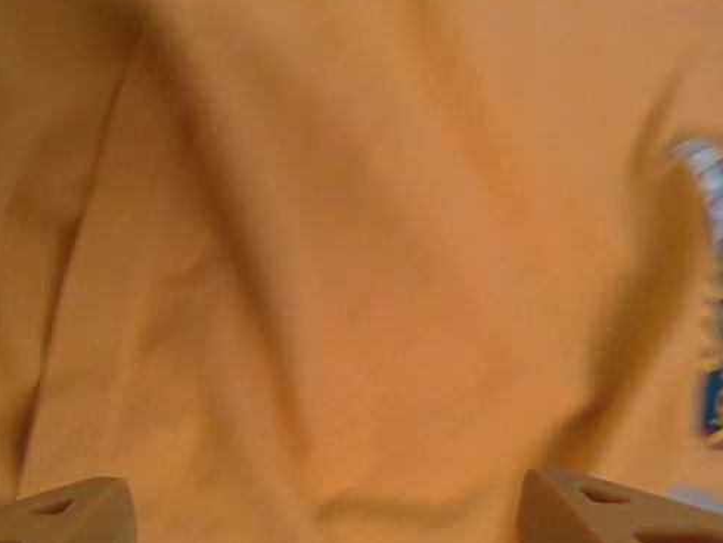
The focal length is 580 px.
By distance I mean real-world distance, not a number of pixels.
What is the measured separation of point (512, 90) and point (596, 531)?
218 mm

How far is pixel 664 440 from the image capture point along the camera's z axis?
0.33 metres

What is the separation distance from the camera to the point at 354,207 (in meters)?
0.20

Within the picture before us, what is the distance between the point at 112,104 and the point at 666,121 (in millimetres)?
300

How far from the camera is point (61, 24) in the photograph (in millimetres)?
148

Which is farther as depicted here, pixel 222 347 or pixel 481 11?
pixel 481 11

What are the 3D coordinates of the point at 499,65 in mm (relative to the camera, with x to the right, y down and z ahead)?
(58, -87, 251)

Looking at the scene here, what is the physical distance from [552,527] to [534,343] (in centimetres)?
18.6

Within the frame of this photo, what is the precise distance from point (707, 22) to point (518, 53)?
179 mm

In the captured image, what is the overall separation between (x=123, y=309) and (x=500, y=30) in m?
0.20

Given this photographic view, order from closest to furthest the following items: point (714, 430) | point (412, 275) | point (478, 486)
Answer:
point (412, 275), point (478, 486), point (714, 430)

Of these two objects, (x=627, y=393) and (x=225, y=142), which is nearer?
(x=225, y=142)

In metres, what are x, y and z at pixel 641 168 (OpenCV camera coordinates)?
(0.148, -0.054, 0.317)

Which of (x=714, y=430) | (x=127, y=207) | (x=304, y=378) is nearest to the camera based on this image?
(x=127, y=207)

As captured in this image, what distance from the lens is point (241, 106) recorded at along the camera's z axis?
0.587 feet

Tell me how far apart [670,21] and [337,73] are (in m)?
0.24

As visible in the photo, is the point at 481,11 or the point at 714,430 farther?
the point at 714,430

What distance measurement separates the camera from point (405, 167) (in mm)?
219

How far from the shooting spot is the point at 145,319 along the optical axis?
159 mm

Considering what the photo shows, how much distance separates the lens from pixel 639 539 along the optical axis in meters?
0.07

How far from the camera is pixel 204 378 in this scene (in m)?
0.17

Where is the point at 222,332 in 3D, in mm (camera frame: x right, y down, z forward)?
(-43, 19, 173)

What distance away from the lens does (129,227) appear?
155 mm
